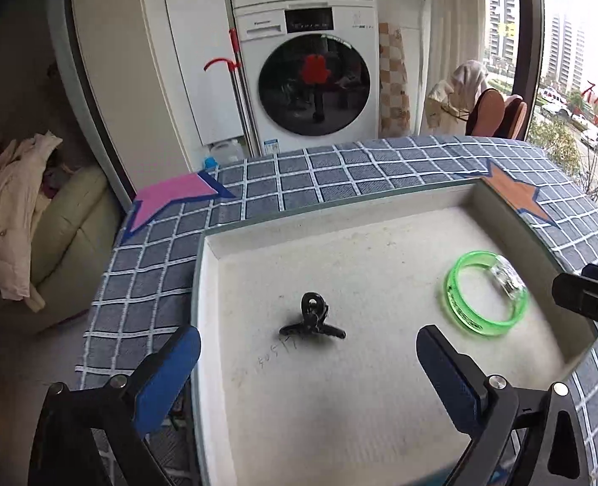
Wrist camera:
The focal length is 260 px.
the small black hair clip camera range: 6.4 inches.
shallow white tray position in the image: (221, 284)
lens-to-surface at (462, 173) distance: 11.5 inches.
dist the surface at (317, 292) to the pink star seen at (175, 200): 9.6 inches.
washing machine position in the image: (309, 73)
